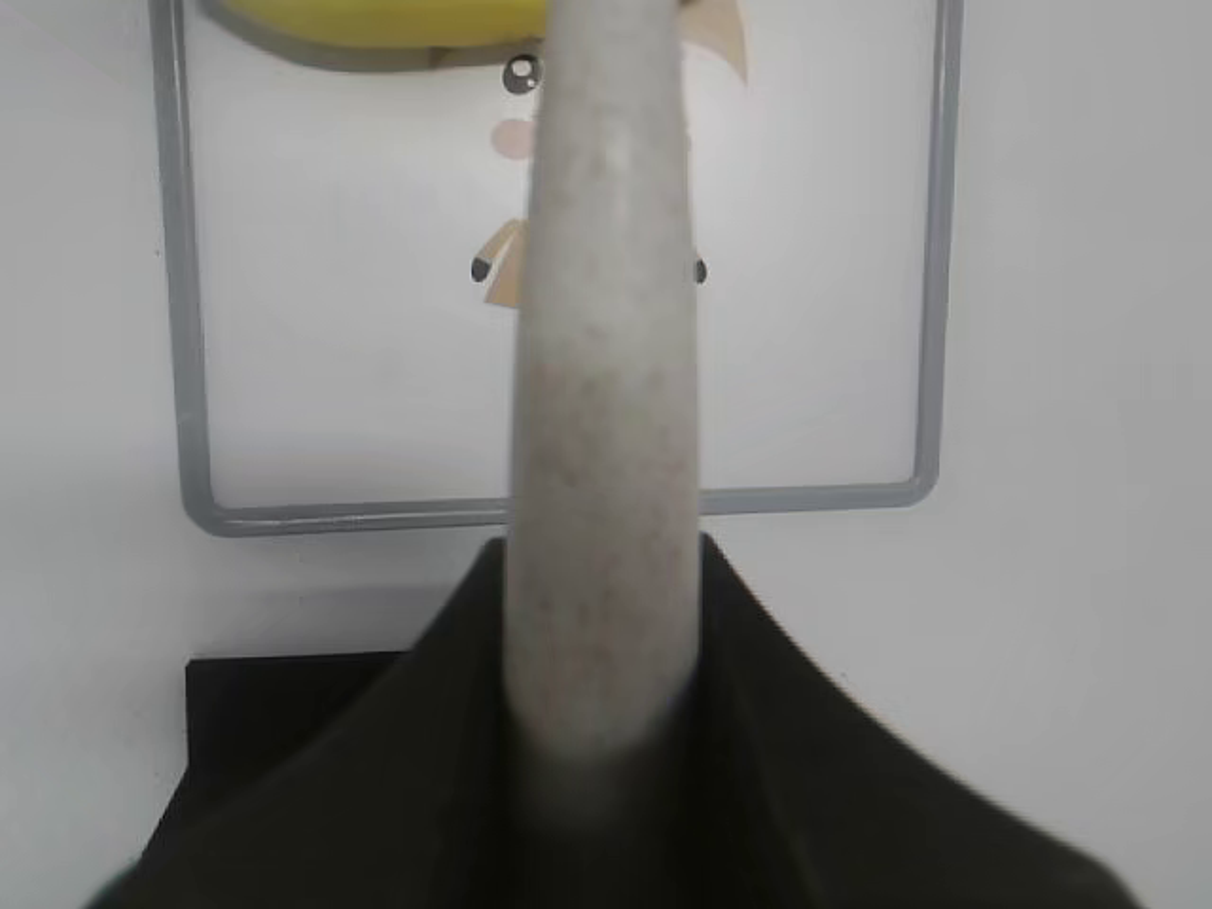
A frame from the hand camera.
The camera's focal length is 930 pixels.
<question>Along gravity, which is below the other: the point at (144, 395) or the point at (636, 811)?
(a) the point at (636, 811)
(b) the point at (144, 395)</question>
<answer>(b) the point at (144, 395)</answer>
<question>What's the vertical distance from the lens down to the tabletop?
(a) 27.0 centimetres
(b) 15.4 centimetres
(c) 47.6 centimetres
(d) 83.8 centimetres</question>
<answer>(a) 27.0 centimetres</answer>
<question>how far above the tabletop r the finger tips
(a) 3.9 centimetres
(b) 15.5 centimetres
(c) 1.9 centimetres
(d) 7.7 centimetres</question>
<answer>(b) 15.5 centimetres</answer>
